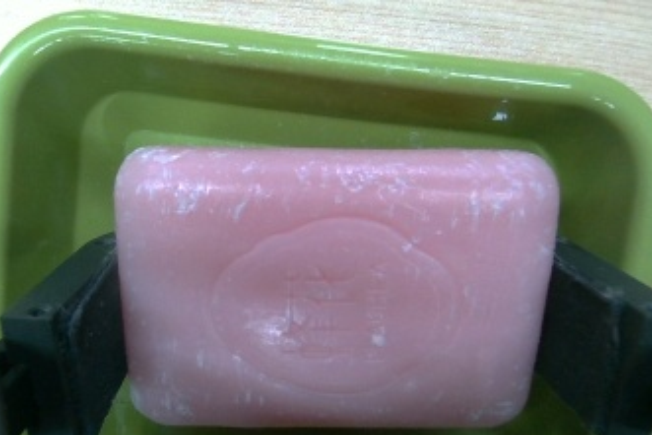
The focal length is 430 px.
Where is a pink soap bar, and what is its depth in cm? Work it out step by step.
Pixel: (335, 270)
Endpoints: (122, 286), (545, 289)
Size in pixels = √((545 − 122)² + (289 − 286)²) = 423 px
True size ≈ 7.2 cm
Distance from the camera = focal length × true size ÷ size in pixels = 430 × 7.2 ÷ 423 = 7.3 cm
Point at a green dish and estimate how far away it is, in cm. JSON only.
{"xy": [109, 83], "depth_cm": 9.2}
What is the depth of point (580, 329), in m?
0.07
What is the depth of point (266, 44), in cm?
7.5
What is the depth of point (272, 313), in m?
0.07
